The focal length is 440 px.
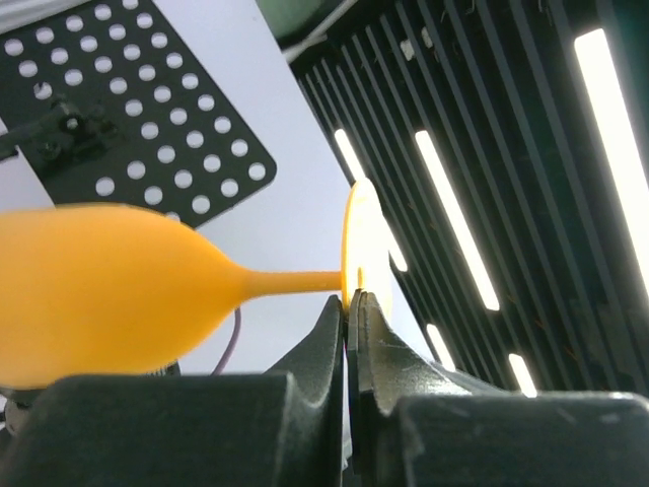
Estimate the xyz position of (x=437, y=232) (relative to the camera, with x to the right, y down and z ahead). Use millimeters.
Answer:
(746, -70, 2844)

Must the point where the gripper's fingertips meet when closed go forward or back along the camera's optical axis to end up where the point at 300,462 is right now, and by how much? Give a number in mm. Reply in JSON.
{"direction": "back", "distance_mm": 109}

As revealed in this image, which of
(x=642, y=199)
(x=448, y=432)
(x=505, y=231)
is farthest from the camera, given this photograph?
(x=505, y=231)

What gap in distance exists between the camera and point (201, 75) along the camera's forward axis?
2.128 ft

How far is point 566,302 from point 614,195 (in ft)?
2.528

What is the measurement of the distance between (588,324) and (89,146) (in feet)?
7.647

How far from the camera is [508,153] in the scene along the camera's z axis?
1.989 metres

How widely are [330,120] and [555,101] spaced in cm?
183.6

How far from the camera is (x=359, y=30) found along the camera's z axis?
2.480m

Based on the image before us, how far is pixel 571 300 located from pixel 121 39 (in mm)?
2273

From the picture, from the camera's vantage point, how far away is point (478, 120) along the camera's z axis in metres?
2.098

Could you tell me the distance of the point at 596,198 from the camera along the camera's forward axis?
1.766 metres

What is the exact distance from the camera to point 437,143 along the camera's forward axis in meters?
2.419

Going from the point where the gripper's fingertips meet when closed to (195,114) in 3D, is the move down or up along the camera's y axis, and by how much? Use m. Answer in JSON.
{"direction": "up", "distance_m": 0.201}

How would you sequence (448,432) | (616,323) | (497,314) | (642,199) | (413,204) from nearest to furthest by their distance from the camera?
1. (448,432)
2. (642,199)
3. (616,323)
4. (497,314)
5. (413,204)

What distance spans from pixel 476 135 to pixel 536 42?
0.573 metres

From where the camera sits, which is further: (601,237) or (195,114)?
(601,237)

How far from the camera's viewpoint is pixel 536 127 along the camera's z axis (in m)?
1.811

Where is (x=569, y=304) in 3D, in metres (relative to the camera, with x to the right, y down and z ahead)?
(1.277, 0.320, 2.194)

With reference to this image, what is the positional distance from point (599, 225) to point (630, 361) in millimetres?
765

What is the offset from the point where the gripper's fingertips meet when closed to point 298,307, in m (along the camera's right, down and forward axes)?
(-0.063, 0.117, 0.786)

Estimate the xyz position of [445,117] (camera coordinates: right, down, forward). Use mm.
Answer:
(631, -655, 2235)

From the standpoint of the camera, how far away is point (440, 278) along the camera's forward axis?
3.102m

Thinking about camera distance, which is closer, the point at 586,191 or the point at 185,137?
the point at 185,137

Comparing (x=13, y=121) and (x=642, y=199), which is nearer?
(x=13, y=121)

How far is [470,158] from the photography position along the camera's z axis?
7.534ft

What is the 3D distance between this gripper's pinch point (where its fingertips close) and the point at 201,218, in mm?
465
